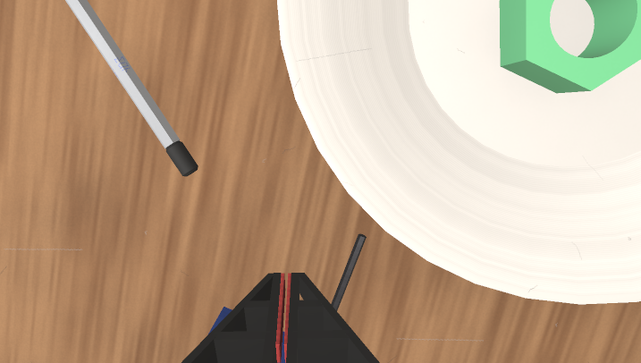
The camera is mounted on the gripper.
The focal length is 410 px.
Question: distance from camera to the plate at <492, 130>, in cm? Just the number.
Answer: 15.1

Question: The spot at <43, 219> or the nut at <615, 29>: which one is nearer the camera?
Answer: nut at <615, 29>

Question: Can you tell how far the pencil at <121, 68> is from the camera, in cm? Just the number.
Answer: 14.9

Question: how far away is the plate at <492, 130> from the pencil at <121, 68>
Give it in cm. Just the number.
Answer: 13.9

